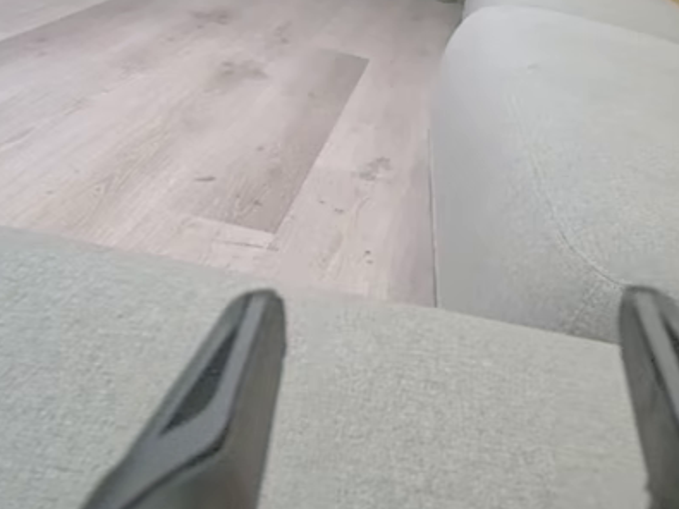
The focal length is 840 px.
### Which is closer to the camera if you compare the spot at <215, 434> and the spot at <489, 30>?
the spot at <215, 434>

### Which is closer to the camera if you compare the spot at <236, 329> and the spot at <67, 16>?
the spot at <236, 329>

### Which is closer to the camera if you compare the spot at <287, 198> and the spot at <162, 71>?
the spot at <287, 198>

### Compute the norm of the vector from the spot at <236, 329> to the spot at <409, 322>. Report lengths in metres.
0.31 m

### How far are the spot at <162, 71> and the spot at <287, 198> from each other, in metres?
0.64 m

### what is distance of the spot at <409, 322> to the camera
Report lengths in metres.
0.40 m

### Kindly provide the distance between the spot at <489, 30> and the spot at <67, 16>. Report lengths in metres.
1.23 m

